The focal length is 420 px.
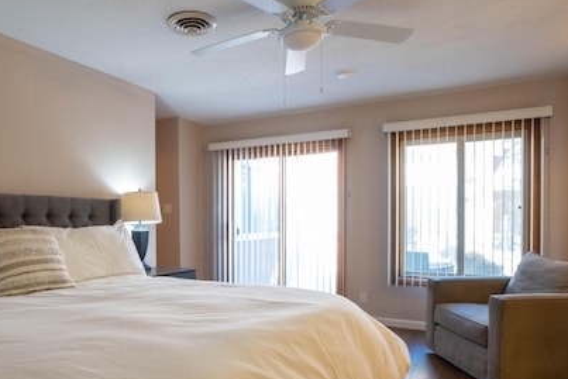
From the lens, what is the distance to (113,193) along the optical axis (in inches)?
132

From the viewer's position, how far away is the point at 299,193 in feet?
15.4

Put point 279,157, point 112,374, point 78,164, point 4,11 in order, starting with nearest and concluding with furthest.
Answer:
point 112,374 < point 4,11 < point 78,164 < point 279,157

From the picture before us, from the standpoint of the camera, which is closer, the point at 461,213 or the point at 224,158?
the point at 461,213

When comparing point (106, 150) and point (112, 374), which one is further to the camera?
point (106, 150)

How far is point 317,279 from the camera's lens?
4.58 metres

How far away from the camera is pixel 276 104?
14.8 feet

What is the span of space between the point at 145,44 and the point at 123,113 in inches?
34.0

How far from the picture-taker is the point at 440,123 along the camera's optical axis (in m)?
4.20

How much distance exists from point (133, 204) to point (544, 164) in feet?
11.3

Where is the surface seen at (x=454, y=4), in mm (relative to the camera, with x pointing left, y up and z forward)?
(-910, 1004, 2618)

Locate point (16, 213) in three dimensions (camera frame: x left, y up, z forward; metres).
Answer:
(1.67, -0.14, 2.41)

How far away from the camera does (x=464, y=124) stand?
4.15m

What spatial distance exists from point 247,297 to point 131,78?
2428 mm

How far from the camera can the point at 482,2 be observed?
261 cm

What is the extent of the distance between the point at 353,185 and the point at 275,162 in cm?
88

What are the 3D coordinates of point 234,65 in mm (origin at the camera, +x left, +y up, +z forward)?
(396, 939, 3307)

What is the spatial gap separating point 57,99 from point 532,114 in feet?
12.5

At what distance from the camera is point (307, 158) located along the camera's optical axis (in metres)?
4.69

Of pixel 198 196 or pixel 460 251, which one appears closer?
pixel 460 251

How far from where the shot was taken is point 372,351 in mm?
1710

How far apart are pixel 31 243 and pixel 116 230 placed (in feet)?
2.63

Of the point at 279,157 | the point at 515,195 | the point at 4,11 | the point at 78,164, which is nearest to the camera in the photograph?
the point at 4,11
